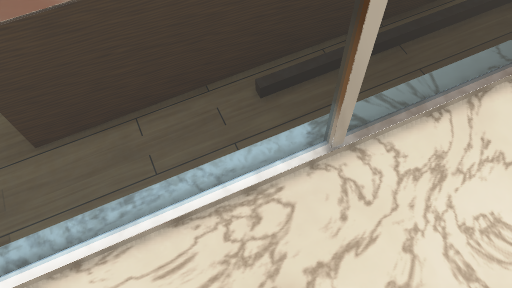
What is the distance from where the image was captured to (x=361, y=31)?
760mm

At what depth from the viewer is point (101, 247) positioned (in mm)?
1013

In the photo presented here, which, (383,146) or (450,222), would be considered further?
(383,146)

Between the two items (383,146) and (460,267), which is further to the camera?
(383,146)

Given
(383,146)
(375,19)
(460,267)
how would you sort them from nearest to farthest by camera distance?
(375,19)
(460,267)
(383,146)

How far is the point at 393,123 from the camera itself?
3.839 ft

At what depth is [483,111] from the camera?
3.997 ft

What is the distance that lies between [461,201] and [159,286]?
797 mm

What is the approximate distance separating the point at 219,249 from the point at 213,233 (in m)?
0.045

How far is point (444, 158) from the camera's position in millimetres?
1144

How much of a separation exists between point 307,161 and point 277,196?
0.125 metres

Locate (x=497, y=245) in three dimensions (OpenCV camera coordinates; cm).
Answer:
(59.6, 25.1, 102.0)

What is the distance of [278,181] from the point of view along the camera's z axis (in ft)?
3.682

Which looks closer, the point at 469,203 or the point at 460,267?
the point at 460,267

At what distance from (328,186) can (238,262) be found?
0.312 metres

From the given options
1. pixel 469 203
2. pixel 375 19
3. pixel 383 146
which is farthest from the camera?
pixel 383 146

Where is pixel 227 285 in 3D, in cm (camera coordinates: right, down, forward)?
(-6.8, 33.9, 98.9)

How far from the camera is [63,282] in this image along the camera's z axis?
3.288 feet

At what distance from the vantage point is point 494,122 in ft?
3.932

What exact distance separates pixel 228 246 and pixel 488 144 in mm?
778

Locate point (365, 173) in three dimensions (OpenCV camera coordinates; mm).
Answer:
(299, 81, 1127)

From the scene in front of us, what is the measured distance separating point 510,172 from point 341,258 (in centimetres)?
53.1

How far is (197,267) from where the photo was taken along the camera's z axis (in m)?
1.012
